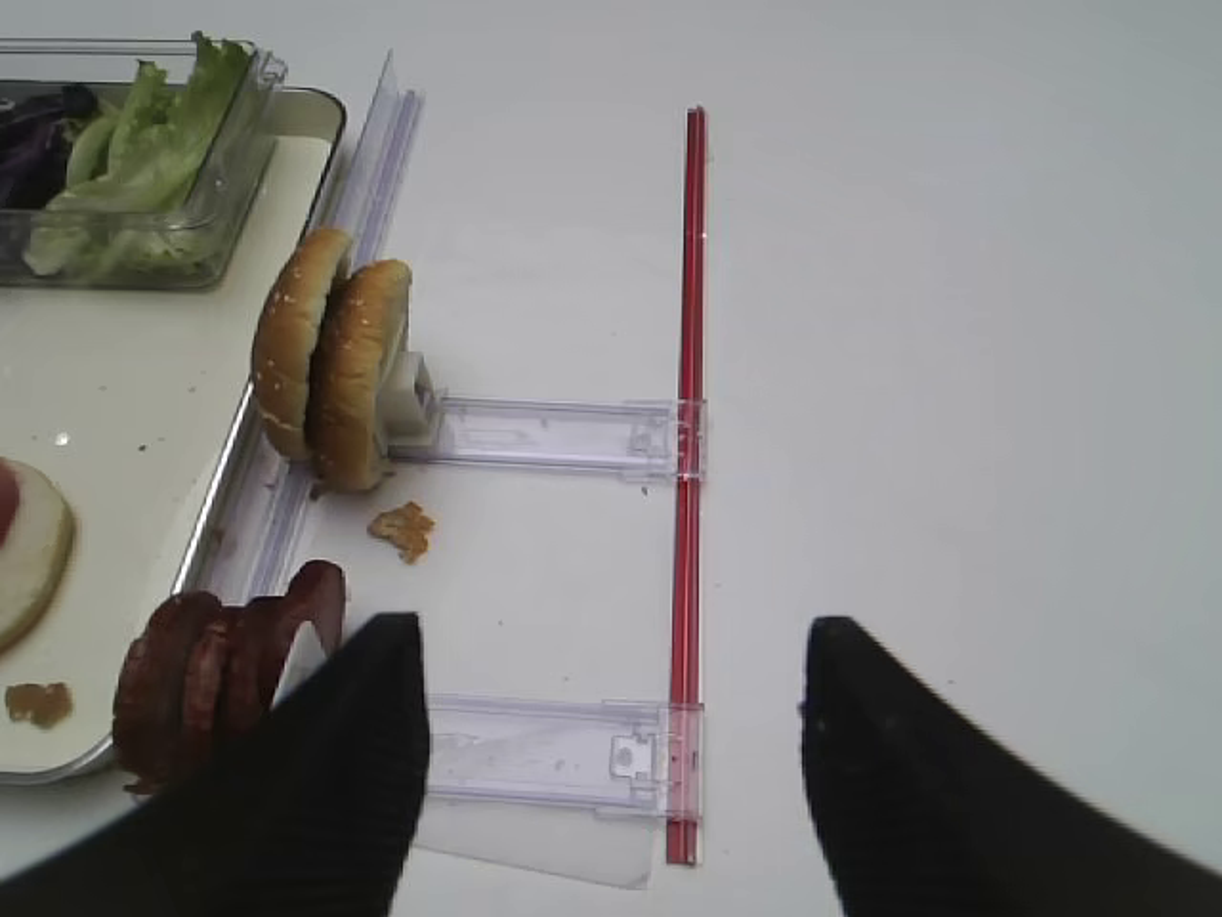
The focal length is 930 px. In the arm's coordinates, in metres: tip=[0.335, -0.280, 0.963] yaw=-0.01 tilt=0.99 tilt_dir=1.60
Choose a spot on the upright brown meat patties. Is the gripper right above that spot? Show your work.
Upright brown meat patties: pixel (216, 661)
Where the gripper would land: below the image
Error right in the image ≈ -0.129 m
Error up in the image ≈ 0.065 m
Image right, in the arm's axes = (cos(yaw), sin(yaw)) = (cos(-0.01), sin(-0.01)) = (1.000, -0.010)
Image up, in the arm's axes = (-sin(yaw), cos(yaw)) = (0.010, 1.000)
Move = error right × image right + error up × image up = -0.129 × (1.000, -0.010) + 0.065 × (0.010, 1.000) = (-0.128, 0.066) m
New position = tip + move = (0.335, -0.280) + (-0.128, 0.066) = (0.207, -0.214) m
Distance to move = √((-0.128)² + 0.066²) = 0.144 m
Lined up (within 0.02 m)? 0.144 ≥ 0.02, so no
